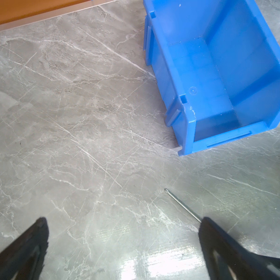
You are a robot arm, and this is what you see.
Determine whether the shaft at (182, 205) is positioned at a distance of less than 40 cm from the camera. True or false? True.
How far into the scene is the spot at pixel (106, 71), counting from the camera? About 34.6 cm.
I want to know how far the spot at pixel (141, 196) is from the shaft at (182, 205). About 7.8 cm.
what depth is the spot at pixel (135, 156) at About 31.7 cm.
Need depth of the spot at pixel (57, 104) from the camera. About 32.9 cm.
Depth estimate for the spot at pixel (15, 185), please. About 29.8 cm.
